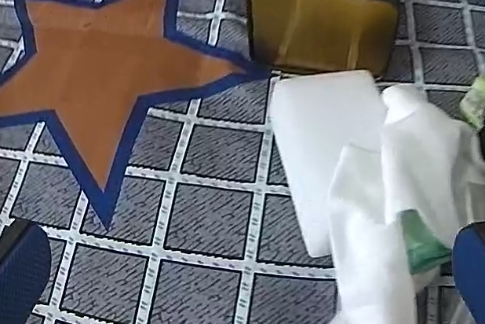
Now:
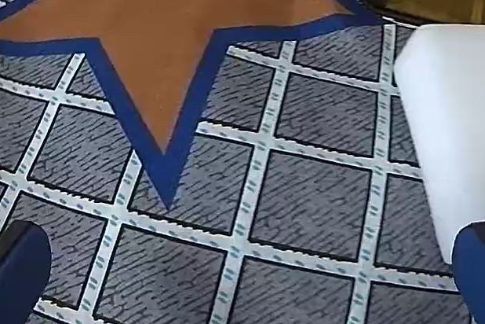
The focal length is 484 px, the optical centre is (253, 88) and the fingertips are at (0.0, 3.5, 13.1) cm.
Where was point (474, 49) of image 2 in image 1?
[325, 94]
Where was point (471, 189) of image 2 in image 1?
[313, 201]
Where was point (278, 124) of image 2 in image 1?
[183, 164]
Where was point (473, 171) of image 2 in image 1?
[316, 188]
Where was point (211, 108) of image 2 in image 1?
[135, 155]
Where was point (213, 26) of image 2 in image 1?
[138, 93]
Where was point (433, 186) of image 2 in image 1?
[295, 201]
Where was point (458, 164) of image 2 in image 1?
[306, 183]
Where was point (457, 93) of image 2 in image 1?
[307, 129]
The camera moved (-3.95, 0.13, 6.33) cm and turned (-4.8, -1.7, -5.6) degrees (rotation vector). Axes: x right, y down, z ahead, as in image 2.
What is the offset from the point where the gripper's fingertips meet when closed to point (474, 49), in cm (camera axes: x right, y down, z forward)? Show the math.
Same point in image 1: (325, 94)
Lens distortion: too large to triangulate
Depth: about 15.7 cm
Right of the camera: about 7.8 cm
Down from the camera: about -1.3 cm
Offset = (right, down, depth) - fingertips = (7.8, -1.3, 15.7) - (0.0, 3.5, 13.1) = (7.8, -4.8, 2.6) cm
Between the fingers? no
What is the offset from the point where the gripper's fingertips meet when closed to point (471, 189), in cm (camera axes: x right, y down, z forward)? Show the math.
Same point in image 1: (313, 201)
Lens distortion: too large to triangulate
Depth: about 13.6 cm
Right of the camera: about 6.7 cm
Down from the camera: about 3.1 cm
Offset = (right, down, depth) - fingertips = (6.7, 3.1, 13.6) - (0.0, 3.5, 13.1) = (6.7, -0.4, 0.5) cm
Between the fingers? no
